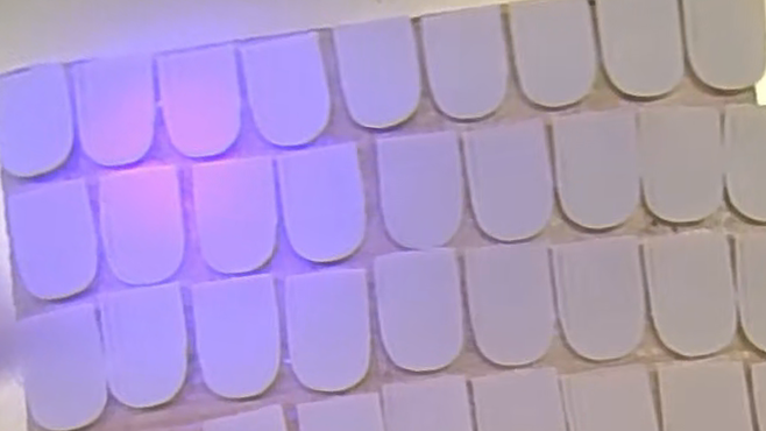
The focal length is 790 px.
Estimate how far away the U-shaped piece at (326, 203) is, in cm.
31.3
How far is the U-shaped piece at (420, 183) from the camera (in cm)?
31.4
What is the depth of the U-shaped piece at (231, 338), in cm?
30.8
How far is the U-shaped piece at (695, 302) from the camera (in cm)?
30.2
